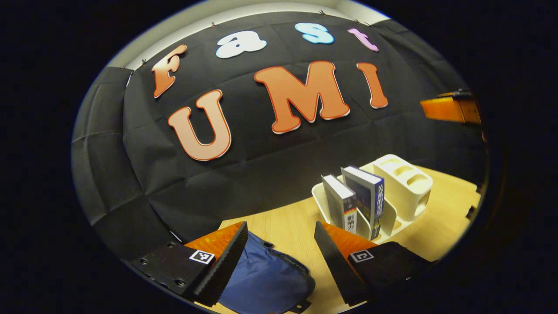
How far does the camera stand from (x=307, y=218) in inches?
21.60

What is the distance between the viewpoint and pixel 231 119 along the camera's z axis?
53.1cm

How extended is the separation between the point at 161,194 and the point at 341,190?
0.837 meters

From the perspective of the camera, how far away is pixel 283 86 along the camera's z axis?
500mm

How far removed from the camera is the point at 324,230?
0.114m

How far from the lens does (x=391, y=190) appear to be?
34.7 centimetres

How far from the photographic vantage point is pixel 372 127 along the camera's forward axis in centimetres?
58.7

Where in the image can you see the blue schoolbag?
(266, 279)

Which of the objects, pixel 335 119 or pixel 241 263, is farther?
pixel 335 119

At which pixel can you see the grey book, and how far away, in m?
(340, 203), 0.270 m

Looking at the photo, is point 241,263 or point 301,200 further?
point 301,200

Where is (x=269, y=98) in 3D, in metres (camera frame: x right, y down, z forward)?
(-0.035, -0.282, 0.516)

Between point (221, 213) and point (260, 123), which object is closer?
point (260, 123)

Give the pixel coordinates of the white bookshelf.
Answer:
(406,187)

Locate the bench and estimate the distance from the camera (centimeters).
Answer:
[283,222], 57.5 centimeters

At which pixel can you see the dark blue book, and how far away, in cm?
[369, 196], 27.6 cm

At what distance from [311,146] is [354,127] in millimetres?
241

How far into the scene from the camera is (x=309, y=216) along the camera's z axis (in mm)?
561

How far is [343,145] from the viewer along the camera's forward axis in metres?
0.602

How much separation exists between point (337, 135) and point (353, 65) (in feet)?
1.473

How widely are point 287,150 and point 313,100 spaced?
272 mm

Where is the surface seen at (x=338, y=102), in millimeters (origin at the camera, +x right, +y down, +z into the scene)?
(271, -293, 532)
